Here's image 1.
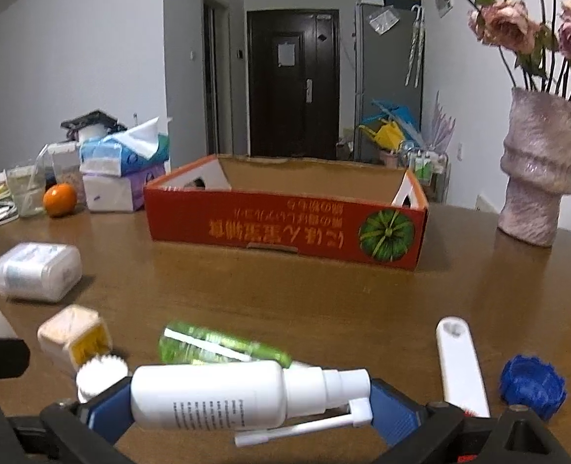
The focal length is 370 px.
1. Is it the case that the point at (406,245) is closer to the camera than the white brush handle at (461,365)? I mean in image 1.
no
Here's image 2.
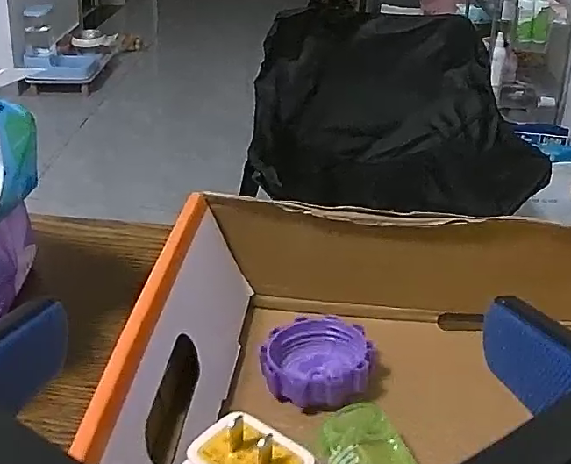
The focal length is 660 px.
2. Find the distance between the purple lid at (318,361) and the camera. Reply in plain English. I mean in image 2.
Looking through the camera, the purple lid at (318,361) is about 30.2 centimeters away.
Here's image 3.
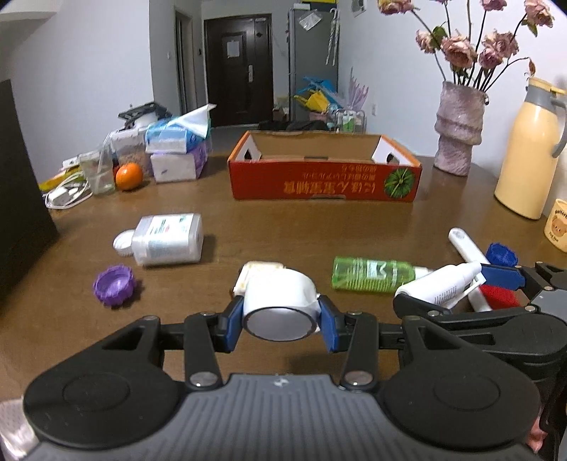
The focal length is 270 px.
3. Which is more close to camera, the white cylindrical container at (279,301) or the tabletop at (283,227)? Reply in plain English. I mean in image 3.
Of the white cylindrical container at (279,301) and the tabletop at (283,227), the lower depth value goes to the white cylindrical container.
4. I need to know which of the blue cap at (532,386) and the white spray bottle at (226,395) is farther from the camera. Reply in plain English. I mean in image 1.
Ranking the blue cap at (532,386) and the white spray bottle at (226,395) by depth, the farther comes out as the blue cap.
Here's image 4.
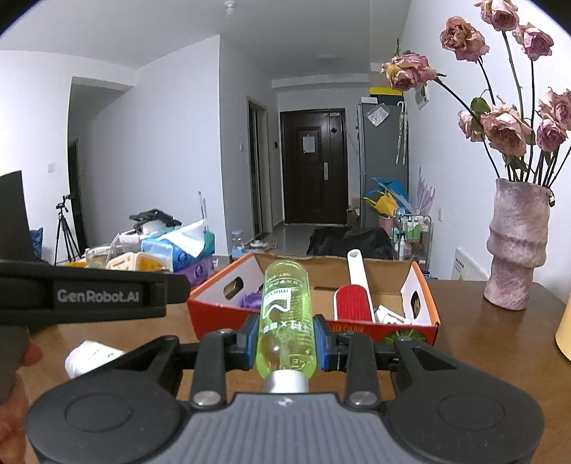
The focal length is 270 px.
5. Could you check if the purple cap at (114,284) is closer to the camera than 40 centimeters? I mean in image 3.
yes
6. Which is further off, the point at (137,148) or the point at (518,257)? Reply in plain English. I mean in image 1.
Of the point at (137,148) and the point at (518,257), the more remote from the camera is the point at (137,148).
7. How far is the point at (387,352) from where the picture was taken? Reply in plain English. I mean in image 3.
From the look of it, the point at (387,352) is 20.4 centimeters from the camera.
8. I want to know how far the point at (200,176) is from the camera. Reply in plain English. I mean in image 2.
The depth of the point at (200,176) is 201.0 centimeters.
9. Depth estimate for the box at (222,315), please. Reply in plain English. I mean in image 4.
The box at (222,315) has a depth from the camera of 33.4 centimeters.
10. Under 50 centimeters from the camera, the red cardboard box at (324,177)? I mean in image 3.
yes
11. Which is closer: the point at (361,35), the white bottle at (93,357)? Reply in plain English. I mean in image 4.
Of the point at (361,35) and the white bottle at (93,357), the shallower in depth is the white bottle at (93,357).
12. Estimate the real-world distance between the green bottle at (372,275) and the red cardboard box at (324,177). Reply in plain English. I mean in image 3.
The straight-line distance between the green bottle at (372,275) and the red cardboard box at (324,177) is 21.2 centimeters.
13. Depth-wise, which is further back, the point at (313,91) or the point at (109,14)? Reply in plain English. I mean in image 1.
Comparing how far the point at (313,91) and the point at (109,14) are from the camera, the farther is the point at (313,91).
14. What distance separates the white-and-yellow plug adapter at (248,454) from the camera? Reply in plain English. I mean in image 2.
The distance from the camera to the white-and-yellow plug adapter at (248,454) is 22.0 centimeters.
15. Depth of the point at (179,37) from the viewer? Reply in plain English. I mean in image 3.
In camera coordinates, the point at (179,37) has a depth of 273.6 centimeters.
